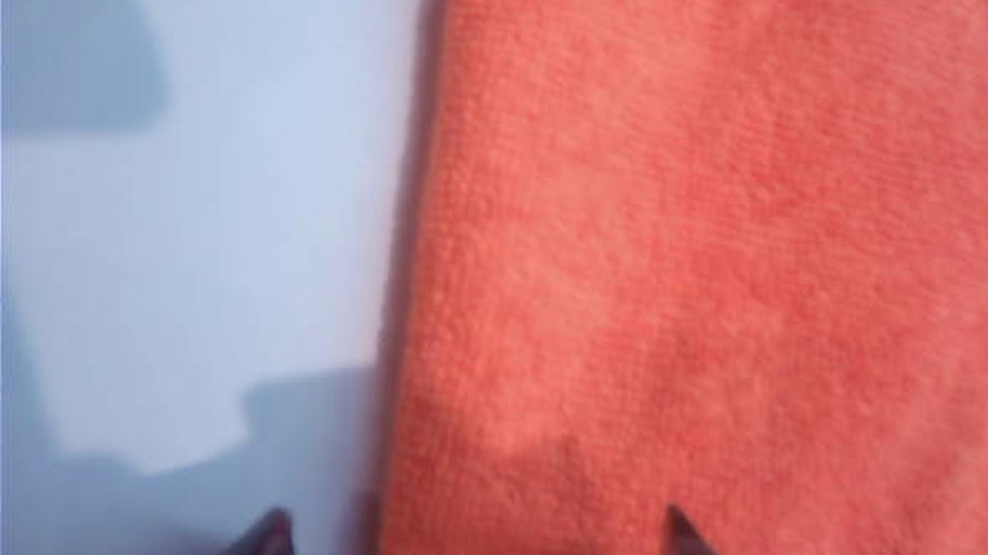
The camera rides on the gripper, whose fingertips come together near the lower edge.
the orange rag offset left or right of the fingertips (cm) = right 4.3
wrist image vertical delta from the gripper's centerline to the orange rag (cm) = up 1.4
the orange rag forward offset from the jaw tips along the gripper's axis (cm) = 5.1
